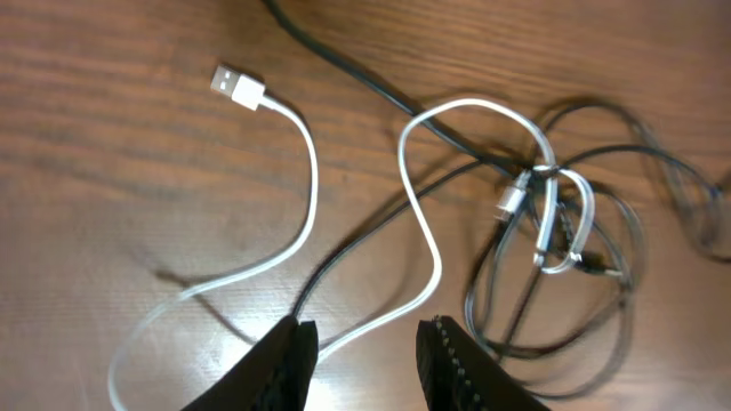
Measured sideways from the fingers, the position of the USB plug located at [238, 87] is 6.8 centimetres left.
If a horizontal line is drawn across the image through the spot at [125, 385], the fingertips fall above it.
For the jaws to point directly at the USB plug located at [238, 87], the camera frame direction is up.
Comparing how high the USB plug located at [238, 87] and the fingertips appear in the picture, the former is higher.
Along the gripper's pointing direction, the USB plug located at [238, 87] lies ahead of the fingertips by 13.3 centimetres.
